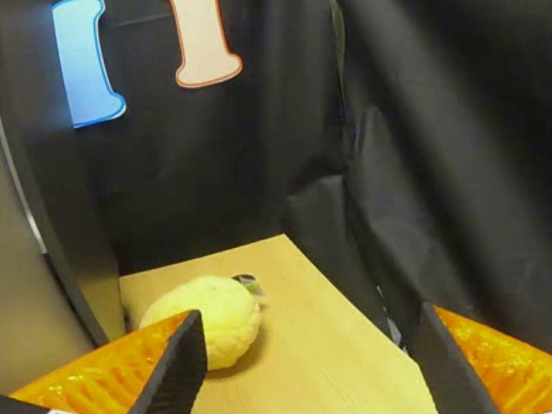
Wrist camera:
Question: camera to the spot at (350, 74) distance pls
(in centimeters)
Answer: 97.2 cm

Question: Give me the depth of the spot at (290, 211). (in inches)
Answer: 44.5 in

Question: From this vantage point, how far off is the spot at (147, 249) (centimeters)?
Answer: 99.1 cm

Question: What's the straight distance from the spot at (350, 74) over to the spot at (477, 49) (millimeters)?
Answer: 389 mm

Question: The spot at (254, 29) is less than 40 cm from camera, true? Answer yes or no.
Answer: no

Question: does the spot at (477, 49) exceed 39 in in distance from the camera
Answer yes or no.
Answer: no

